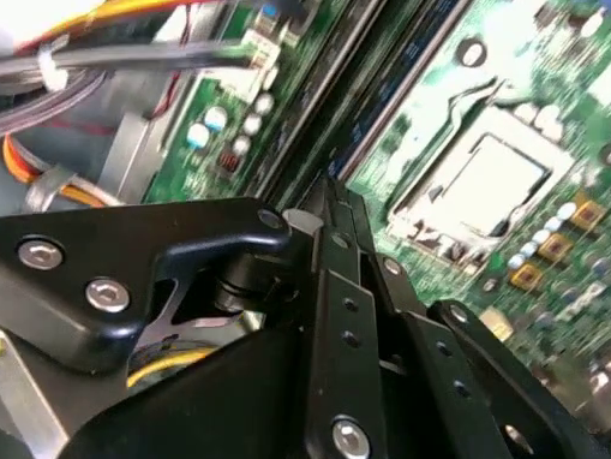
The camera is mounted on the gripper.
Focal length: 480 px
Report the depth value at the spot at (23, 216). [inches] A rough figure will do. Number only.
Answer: 3
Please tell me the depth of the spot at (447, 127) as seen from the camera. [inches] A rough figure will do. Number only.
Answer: 7
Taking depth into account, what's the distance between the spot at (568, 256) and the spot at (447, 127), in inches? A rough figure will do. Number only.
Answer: 3
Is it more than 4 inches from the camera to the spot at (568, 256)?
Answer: yes
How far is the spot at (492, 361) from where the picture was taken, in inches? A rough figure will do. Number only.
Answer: 4
